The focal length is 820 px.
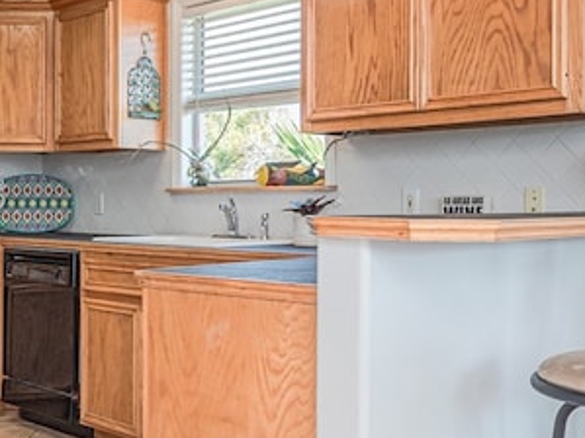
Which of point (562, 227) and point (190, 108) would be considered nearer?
point (562, 227)

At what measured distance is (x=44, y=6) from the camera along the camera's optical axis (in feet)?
14.3

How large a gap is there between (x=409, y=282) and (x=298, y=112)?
7.23 feet

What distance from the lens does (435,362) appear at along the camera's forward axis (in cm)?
177

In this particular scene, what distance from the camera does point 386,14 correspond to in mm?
2965

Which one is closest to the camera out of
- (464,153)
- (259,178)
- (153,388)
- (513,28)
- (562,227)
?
(562,227)

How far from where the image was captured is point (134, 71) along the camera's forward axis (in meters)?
4.12

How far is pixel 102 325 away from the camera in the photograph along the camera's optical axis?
11.5ft

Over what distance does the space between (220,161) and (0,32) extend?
1429mm

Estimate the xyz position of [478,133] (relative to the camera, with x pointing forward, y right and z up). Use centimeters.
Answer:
(310, 68, 31)

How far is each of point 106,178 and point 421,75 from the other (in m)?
2.30

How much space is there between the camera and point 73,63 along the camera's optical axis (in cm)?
429

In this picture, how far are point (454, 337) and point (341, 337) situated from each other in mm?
325

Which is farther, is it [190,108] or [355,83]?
[190,108]

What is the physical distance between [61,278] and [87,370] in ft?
1.44

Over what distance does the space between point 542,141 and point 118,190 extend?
95.3 inches

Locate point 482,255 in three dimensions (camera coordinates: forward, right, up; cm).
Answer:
(188, 42, -8)

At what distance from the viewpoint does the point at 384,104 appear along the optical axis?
2.98m

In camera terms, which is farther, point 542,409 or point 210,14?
point 210,14

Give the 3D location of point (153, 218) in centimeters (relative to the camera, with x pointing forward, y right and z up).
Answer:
(433, -74, 1)

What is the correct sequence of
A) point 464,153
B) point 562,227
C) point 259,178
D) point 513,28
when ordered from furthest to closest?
point 259,178 → point 464,153 → point 513,28 → point 562,227

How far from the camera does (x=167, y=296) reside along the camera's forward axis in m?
1.98

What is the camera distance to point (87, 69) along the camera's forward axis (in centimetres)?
421
